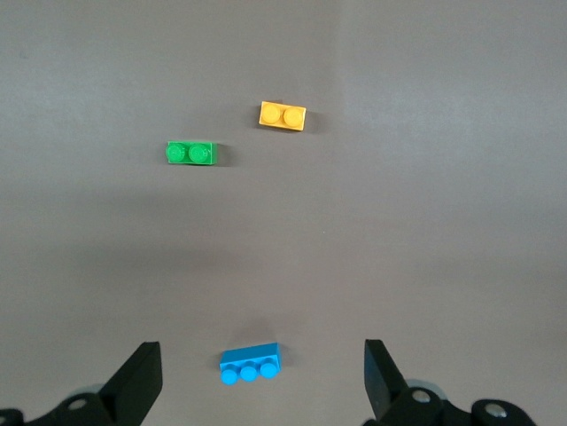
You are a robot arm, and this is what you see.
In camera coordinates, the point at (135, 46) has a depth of 492 mm.
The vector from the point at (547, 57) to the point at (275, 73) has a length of 395 mm.
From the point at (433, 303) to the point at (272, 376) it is 289 mm.
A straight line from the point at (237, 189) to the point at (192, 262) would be 140 mm long.
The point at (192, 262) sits 554 mm from the camera.
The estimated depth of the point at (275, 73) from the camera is 500 mm.
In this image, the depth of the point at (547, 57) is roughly 495 mm.
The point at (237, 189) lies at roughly 532 mm from the camera.
